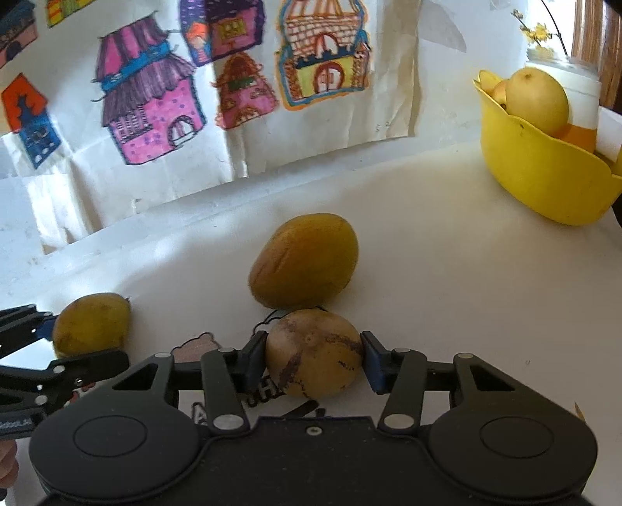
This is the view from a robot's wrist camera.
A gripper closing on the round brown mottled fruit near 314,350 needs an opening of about 4.2 centimetres.
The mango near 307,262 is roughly 5.1 centimetres across.
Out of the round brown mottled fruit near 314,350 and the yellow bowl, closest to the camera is the round brown mottled fruit.
